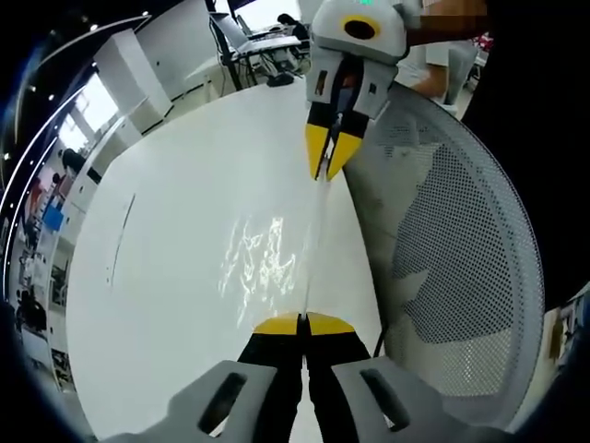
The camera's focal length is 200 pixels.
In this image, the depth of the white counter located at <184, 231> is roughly 32.4 centimeters.
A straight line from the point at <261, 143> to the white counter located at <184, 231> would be 24.4 centimeters long.
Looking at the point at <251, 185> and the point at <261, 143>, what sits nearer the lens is the point at <251, 185>.
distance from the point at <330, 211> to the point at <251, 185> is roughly 15.4 centimeters
